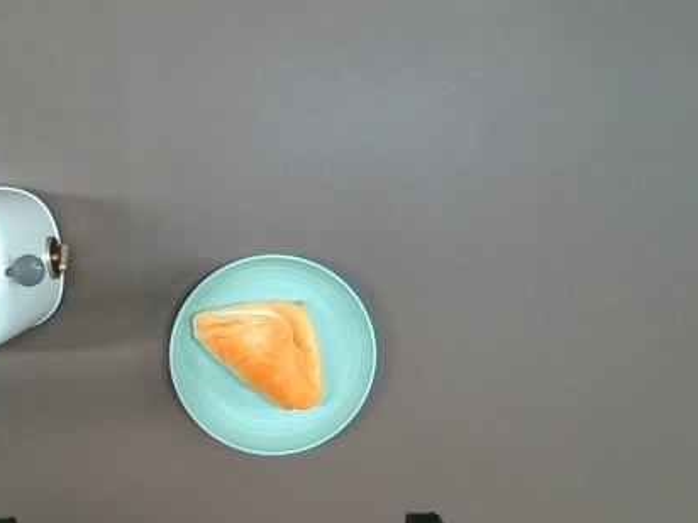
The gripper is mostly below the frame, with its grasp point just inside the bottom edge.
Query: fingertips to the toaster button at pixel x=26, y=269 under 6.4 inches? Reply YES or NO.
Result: NO
